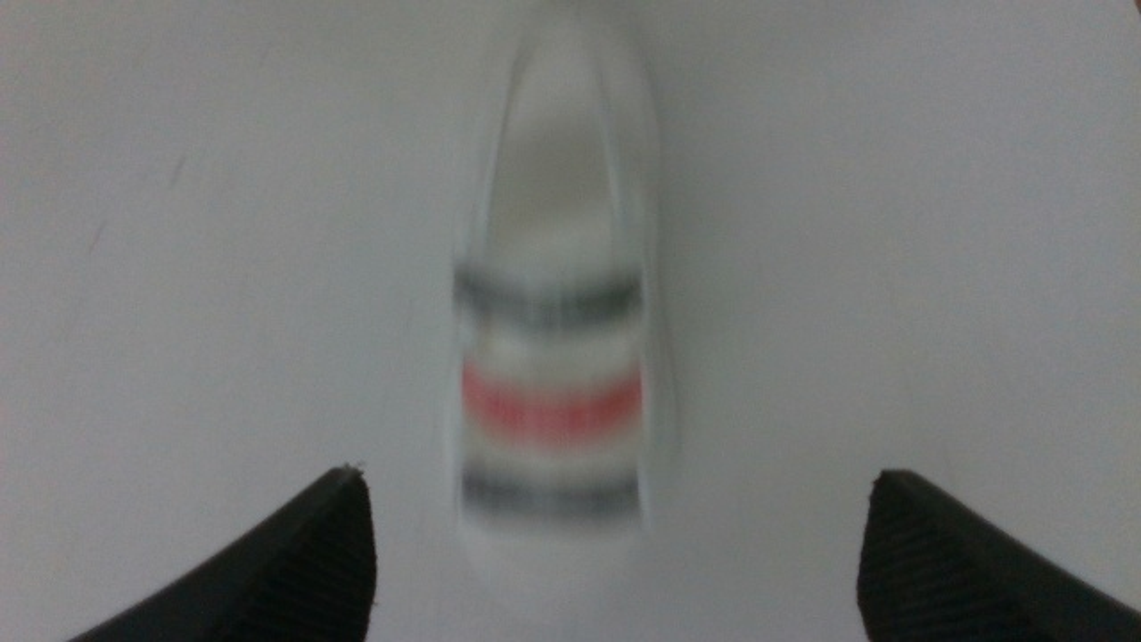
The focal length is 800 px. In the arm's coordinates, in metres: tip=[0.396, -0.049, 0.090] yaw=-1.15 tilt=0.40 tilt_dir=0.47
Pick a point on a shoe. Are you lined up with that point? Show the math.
Shoe: at (560, 443)
Going straight down, the gripper lands at: (602, 487)
Offset right in the picture ≈ -0.009 m
Offset up in the picture ≈ 0.009 m
Picture right, in the arm's axes = (cos(yaw), sin(yaw)) = (cos(-1.15), sin(-1.15)) = (0.408, -0.913)
Picture up, in the arm's axes = (-sin(yaw), cos(yaw)) = (0.913, 0.408)
Move = offset right * picture right + offset up * picture up = -0.009 * (0.408, -0.913) + 0.009 * (0.913, 0.408) = (0.005, 0.012) m
Goal = tip + move = (0.396, -0.049) + (0.005, 0.012) = (0.401, -0.037) m
Distance to move = sqrt(0.005^2 + 0.012^2) = 0.013 m
Lined up (within 0.02 m)? 0.013 < 0.02, so yes
